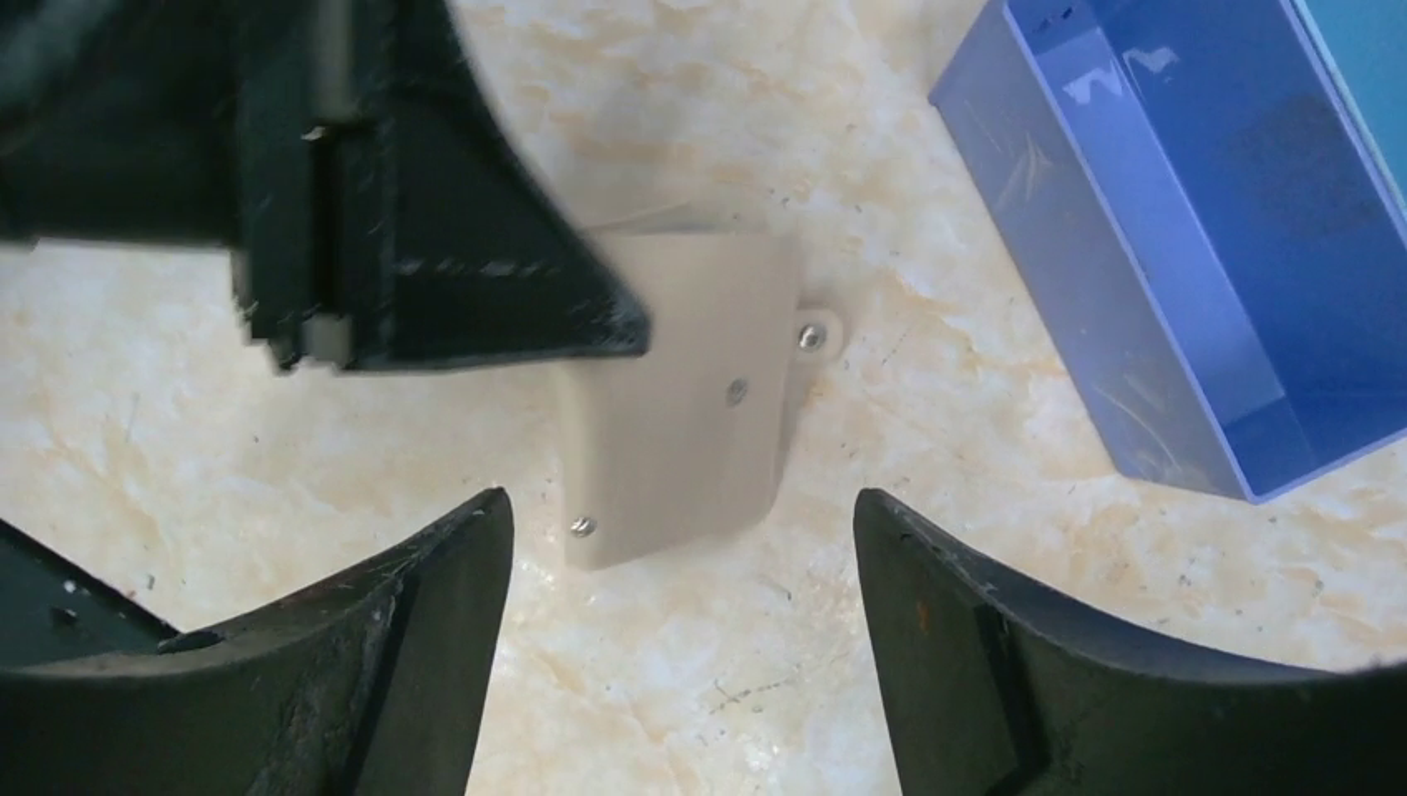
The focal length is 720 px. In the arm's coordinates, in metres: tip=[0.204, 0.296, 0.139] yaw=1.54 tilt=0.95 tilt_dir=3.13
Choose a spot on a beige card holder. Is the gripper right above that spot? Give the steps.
Beige card holder: at (671, 413)
Going straight down, the gripper lands at: (694, 485)
Offset right in the image ≈ -0.007 m
Offset up in the image ≈ 0.023 m
Image right, in the arm's axes = (cos(yaw), sin(yaw)) = (cos(1.54), sin(1.54)) = (0.031, 1.000)
Image up, in the arm's axes = (-sin(yaw), cos(yaw)) = (-1.000, 0.031)
Move = offset right × image right + offset up × image up = -0.007 × (0.031, 1.000) + 0.023 × (-1.000, 0.031) = (-0.023, -0.006) m
New position = tip + move = (0.204, 0.296) + (-0.023, -0.006) = (0.181, 0.290) m
Distance to move = √((-0.023)² + (-0.006)²) = 0.024 m
Lined up (within 0.02 m)? 0.024 ≥ 0.02, so no
